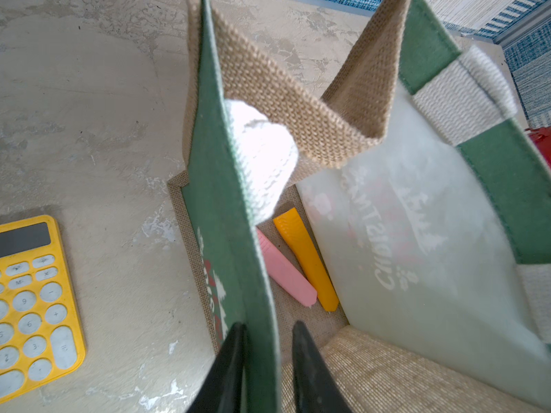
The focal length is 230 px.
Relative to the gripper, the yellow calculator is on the left.
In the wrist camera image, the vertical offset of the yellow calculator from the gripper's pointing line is 11.0cm down.
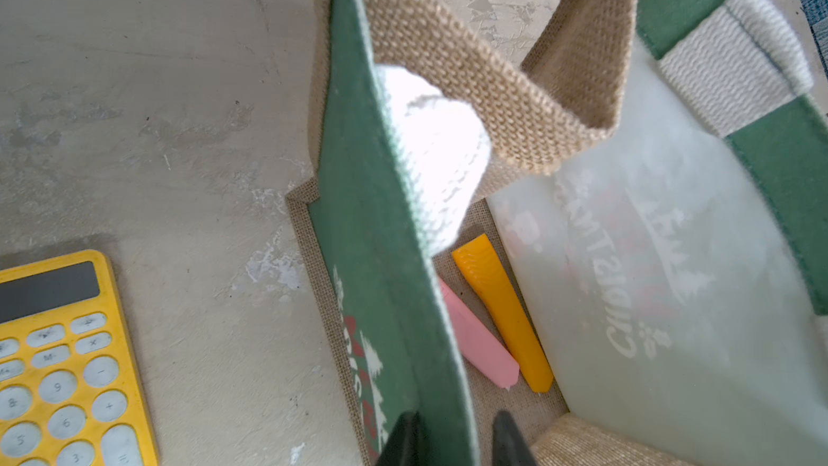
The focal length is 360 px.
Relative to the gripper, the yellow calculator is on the left.
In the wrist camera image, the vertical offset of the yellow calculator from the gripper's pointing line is 10.1cm down.
